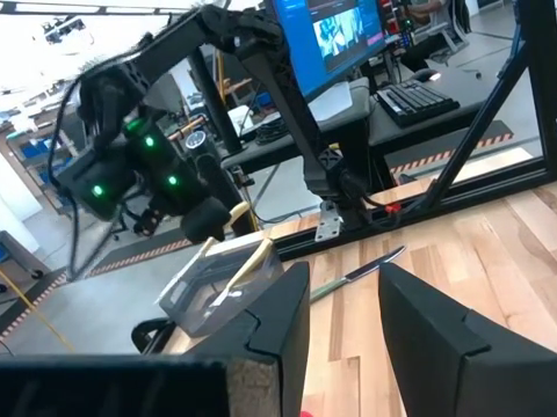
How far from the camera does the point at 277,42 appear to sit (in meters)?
0.560

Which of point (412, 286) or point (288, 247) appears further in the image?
point (288, 247)

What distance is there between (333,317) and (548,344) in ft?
0.888

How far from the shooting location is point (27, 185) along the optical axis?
5361 millimetres

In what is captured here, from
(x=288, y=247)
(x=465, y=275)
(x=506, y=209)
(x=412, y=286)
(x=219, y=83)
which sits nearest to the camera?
(x=412, y=286)

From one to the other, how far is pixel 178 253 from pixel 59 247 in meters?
2.627

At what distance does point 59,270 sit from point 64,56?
2.731 metres

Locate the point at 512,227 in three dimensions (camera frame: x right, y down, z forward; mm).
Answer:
(354, 29, 539)

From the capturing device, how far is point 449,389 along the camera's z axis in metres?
0.061

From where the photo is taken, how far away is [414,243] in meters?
0.615

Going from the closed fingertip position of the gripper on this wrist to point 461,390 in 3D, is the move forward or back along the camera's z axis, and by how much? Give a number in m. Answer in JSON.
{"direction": "back", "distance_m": 0.051}

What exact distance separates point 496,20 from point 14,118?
21.274 ft

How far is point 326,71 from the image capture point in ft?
3.330

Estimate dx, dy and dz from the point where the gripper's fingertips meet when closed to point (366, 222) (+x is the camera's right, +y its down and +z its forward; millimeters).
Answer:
(147, 7, 593)

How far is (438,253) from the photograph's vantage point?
566 mm

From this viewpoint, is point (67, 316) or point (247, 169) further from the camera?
point (67, 316)

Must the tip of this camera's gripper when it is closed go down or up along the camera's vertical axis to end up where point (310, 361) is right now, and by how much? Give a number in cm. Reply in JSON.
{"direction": "down", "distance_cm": 18.2}

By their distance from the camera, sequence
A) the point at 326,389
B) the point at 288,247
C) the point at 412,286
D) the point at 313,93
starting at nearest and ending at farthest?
the point at 412,286, the point at 326,389, the point at 288,247, the point at 313,93

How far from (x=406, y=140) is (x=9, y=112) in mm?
5661

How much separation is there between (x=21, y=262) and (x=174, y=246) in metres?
2.048

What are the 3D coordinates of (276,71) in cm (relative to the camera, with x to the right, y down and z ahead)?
(-0.2, -21.2, 58.2)

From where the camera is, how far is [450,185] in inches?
25.15

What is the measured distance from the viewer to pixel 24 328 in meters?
3.576

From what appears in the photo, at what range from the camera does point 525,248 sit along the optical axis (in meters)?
0.489

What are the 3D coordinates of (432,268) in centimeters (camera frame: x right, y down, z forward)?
(22.9, 8.9, 54.1)

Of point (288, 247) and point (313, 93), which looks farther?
point (313, 93)

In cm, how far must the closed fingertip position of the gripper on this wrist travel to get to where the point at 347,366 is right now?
39.2
